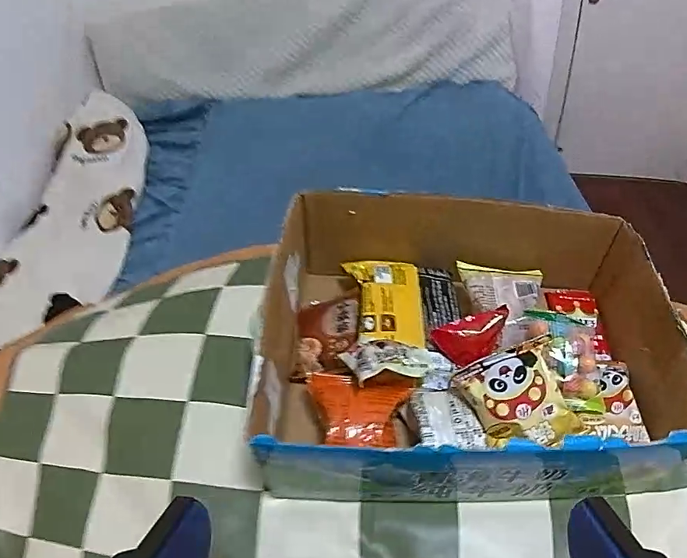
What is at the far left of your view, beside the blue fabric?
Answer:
A white pillow with bear prints
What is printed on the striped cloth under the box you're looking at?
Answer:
The cloth under the box isn't striped; it has a checked pattern.
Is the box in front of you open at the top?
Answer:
Yes, it's open.
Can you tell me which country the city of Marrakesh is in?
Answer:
Morocco
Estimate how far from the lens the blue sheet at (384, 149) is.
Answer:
130.7 cm.
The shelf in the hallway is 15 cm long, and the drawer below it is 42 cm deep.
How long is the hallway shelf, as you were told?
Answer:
15 cm
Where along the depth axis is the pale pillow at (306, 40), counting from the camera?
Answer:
151.2 cm.
